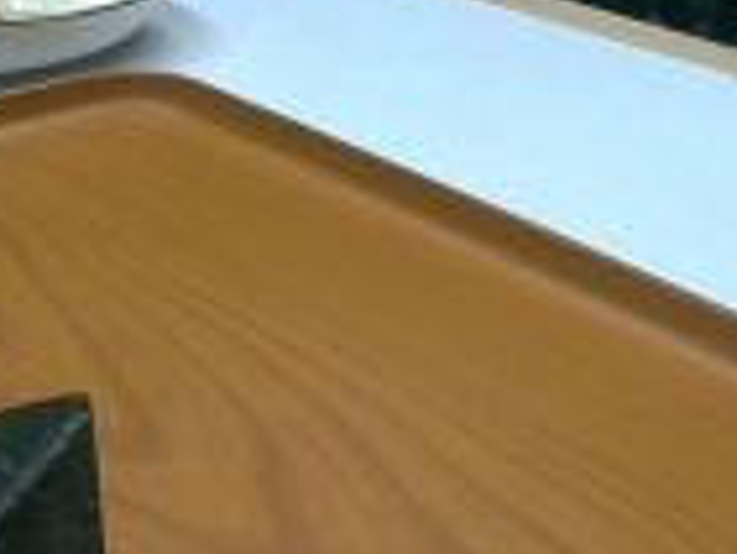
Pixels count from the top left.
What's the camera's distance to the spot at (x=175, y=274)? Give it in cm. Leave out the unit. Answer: 32.6
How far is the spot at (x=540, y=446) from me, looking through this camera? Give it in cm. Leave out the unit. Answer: 25.8
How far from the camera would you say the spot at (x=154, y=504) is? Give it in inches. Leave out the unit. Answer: 9.3
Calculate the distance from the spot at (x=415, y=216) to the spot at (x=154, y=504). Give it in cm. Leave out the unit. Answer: 15.4
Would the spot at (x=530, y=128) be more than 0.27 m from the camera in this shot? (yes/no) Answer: Yes
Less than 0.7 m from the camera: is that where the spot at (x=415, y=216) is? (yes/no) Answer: Yes
